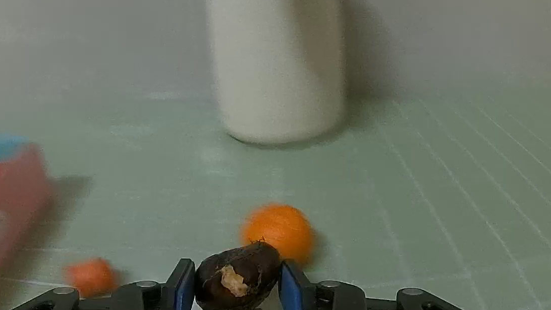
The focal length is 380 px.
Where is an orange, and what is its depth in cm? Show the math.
Location: (279, 232)
Edges: (249, 216), (314, 244)
Size in pixels = sqrt((314 - 249)^2 + (244 - 216)^2) = 71 px
Real size: about 3.8 cm
Depth = focal length * real size / size in pixels = 380 * 3.8 / 71 = 20.3 cm
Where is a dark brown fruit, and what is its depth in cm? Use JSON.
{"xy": [237, 290], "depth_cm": 11.7}
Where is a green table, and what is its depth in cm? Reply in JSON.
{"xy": [464, 182], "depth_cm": 26.1}
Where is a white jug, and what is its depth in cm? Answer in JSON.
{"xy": [279, 31], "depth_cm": 29.0}
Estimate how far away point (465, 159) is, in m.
0.29
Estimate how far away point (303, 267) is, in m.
0.21
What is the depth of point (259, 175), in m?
0.31
